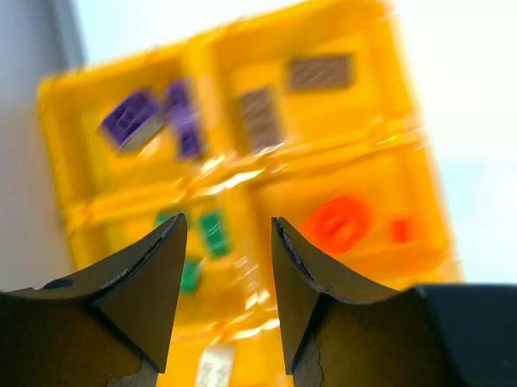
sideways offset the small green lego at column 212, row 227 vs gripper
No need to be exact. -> From here, 2 centimetres left.
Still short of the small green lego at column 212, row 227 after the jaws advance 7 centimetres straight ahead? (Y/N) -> Y.
